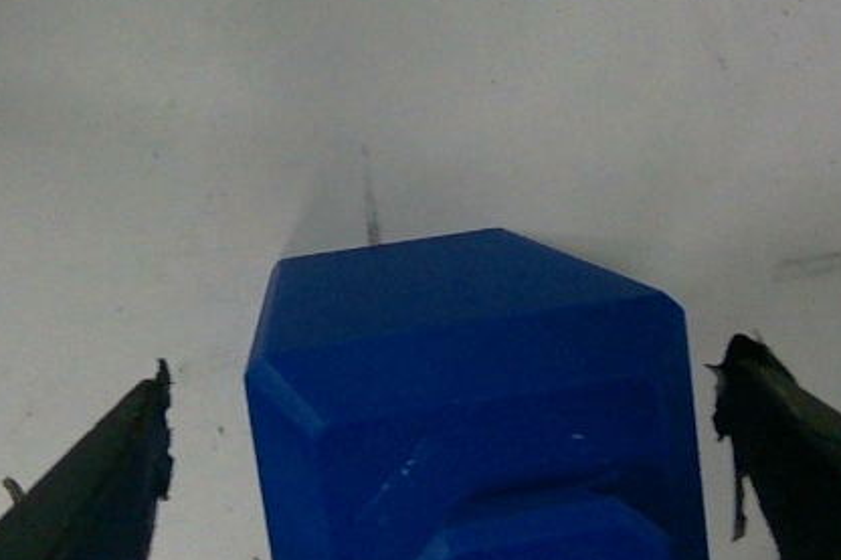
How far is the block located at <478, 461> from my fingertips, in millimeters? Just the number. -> 30
